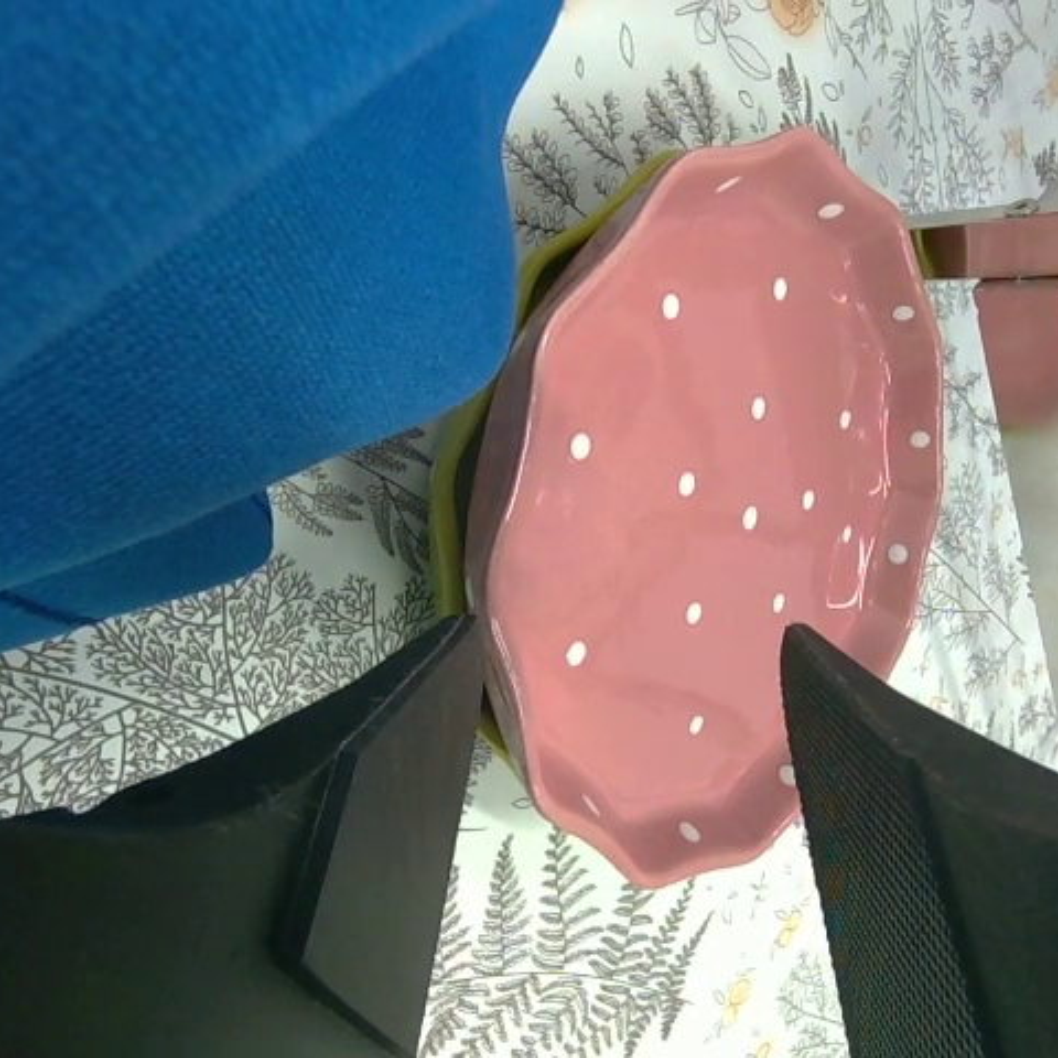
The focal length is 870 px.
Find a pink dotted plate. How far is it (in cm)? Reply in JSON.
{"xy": [710, 452], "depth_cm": 22.7}
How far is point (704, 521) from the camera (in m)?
0.231
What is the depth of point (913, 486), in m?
0.294
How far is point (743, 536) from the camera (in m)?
0.245
